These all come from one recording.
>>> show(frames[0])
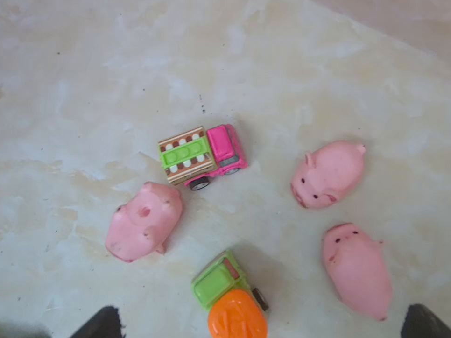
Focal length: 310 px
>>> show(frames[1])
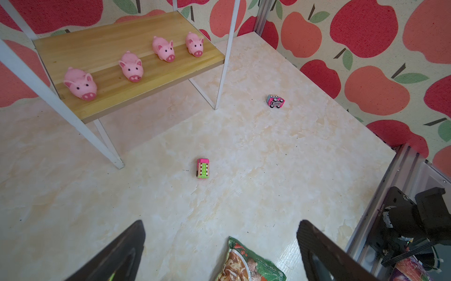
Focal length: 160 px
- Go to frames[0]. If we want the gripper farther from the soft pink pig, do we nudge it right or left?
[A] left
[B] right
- A
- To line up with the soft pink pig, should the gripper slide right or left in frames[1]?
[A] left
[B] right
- A
